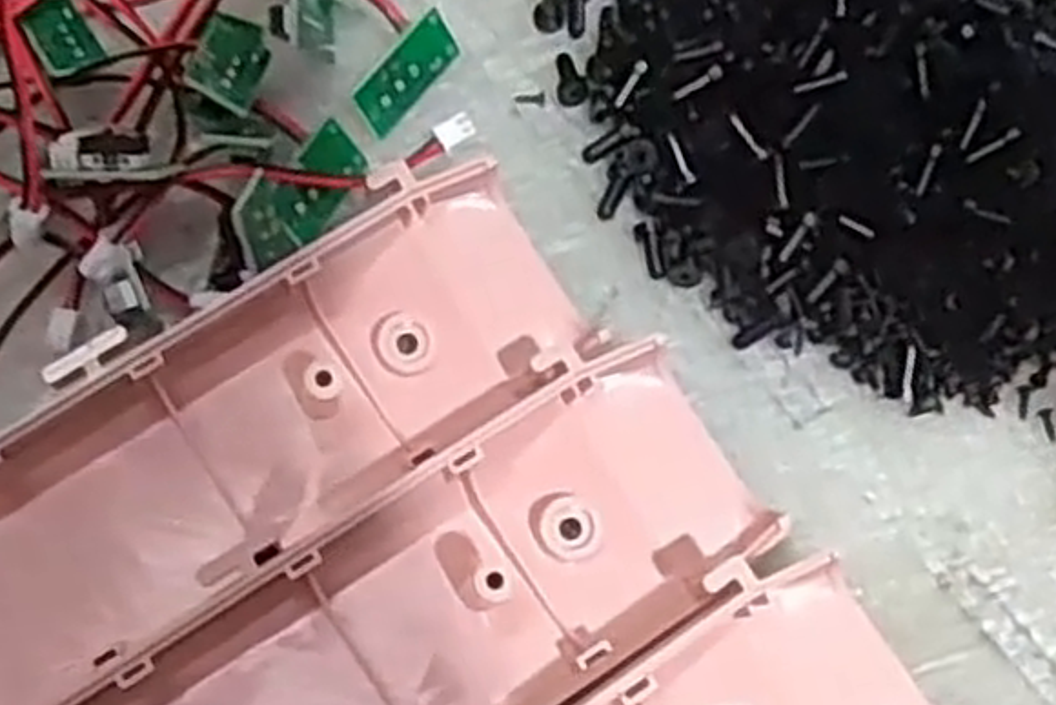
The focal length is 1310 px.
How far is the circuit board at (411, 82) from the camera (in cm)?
30.1
